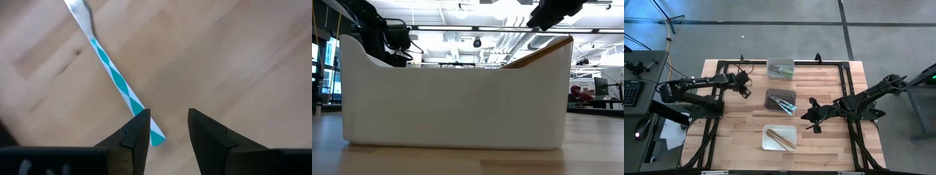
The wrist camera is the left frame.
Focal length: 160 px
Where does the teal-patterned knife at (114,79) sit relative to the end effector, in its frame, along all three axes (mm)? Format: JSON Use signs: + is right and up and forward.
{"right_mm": -52, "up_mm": 11, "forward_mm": 52}
